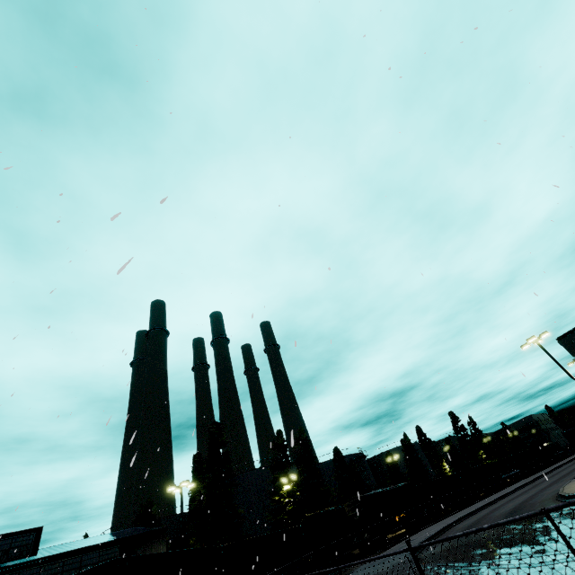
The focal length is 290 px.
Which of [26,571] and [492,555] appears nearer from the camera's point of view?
[492,555]

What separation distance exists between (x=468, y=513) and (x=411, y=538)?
7.49 meters

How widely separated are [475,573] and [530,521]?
11.3 metres

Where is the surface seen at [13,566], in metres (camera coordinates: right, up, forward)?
(-20.34, -20.74, 21.38)

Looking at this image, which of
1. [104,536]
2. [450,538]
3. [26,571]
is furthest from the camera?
[104,536]

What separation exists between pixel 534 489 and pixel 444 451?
172 feet

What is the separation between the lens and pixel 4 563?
22984mm

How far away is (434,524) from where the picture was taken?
37.3 metres

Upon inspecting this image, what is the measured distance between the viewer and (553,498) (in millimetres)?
22547

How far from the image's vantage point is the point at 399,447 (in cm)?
7012

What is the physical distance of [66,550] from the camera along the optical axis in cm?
2411

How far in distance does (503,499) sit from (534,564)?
39.2m

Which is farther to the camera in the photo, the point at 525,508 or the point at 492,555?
the point at 525,508

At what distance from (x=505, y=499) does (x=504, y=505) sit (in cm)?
892

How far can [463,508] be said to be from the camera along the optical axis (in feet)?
141

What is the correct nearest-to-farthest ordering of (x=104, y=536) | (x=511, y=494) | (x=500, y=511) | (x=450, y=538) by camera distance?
(x=450, y=538)
(x=500, y=511)
(x=104, y=536)
(x=511, y=494)

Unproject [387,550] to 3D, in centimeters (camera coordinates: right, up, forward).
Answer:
(998, -2619, 2866)

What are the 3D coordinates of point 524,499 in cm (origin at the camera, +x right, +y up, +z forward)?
(2285, -2051, 2775)

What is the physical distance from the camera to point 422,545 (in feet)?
12.1

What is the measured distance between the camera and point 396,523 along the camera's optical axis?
3388 centimetres

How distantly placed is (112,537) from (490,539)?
31.6 meters

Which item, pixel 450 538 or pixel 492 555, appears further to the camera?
pixel 492 555

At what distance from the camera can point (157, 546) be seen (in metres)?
26.6
